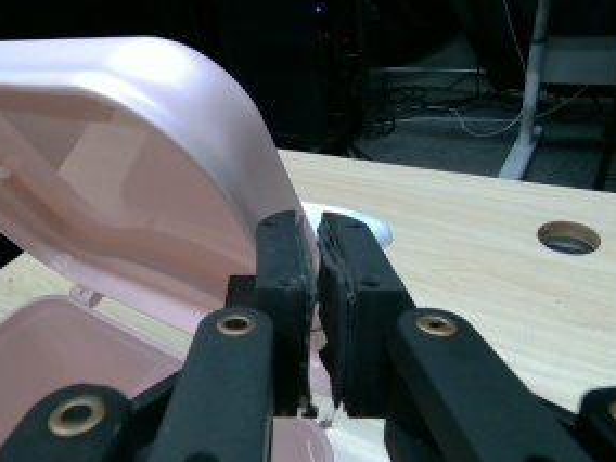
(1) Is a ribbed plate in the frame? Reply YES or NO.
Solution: NO
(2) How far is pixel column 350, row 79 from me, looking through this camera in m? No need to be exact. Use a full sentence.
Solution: Relative to the camera, pixel column 350, row 79 sits at a depth of 2.0 metres.
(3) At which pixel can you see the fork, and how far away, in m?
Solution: I don't see any fork in this image.
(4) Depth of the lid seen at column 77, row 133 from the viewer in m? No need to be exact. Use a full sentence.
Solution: In camera coordinates, the lid seen at column 77, row 133 has a depth of 0.2 metres.
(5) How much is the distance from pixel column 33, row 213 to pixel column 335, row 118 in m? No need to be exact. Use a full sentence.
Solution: A straight line from pixel column 33, row 213 to pixel column 335, row 118 would be 1.7 metres long.
